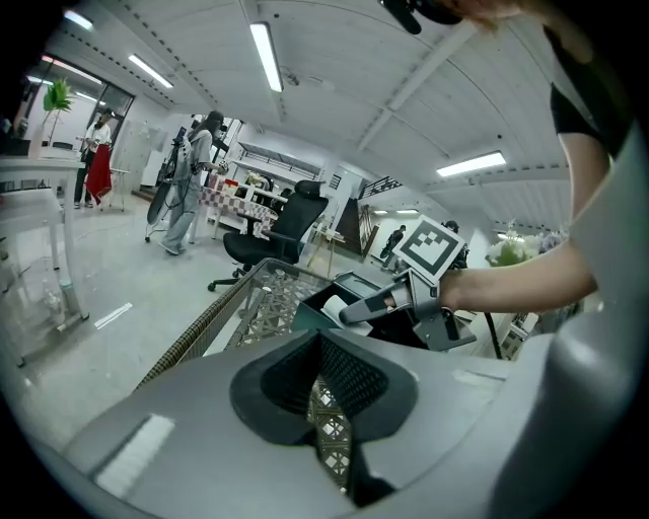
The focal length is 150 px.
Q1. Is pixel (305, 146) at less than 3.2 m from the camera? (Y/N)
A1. N

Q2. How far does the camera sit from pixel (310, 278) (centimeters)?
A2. Maybe 50.7 cm.

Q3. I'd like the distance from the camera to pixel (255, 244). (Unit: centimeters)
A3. Looks like 110.1 cm.

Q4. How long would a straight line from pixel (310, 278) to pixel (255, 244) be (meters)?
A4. Just about 0.774 m.

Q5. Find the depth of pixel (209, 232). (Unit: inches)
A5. Pixel (209, 232) sits about 88.6 in away.

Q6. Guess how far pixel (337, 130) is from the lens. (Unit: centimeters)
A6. 269.9 cm or so.

